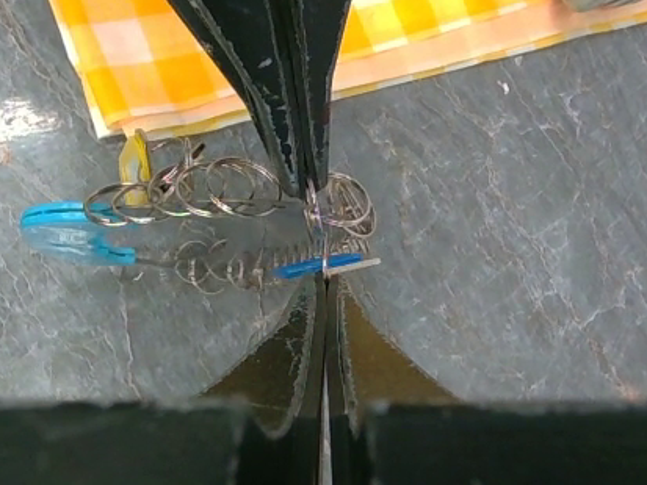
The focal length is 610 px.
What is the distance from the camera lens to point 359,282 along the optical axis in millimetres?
365

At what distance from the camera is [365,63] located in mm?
373

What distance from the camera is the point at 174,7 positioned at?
16.4 centimetres

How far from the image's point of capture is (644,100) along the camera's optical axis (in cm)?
45.7

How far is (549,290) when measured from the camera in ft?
1.35

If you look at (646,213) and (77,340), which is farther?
(646,213)

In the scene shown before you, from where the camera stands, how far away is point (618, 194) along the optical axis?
43.9cm

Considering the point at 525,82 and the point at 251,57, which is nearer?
the point at 251,57

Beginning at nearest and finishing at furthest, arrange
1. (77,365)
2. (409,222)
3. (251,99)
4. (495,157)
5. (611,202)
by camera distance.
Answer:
(251,99) → (77,365) → (409,222) → (495,157) → (611,202)

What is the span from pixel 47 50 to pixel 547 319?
0.34 meters

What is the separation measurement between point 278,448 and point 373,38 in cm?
36.3

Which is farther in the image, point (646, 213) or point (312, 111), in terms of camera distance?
point (646, 213)

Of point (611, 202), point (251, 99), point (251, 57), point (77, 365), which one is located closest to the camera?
point (251, 57)

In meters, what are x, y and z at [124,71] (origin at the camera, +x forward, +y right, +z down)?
(0.317, -0.104, -0.090)

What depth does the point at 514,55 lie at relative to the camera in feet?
1.37

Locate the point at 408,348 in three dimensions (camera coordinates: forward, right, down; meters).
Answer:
(0.372, 0.051, 0.063)

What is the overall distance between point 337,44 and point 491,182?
28.9 centimetres

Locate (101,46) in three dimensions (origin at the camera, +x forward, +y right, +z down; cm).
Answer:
(31.5, -11.6, -10.3)

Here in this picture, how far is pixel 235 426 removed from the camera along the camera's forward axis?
0.04 metres

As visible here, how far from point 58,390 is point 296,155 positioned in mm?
216

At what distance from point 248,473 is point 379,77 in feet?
1.18

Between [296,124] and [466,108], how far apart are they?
27.7 centimetres

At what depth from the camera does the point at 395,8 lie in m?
0.38
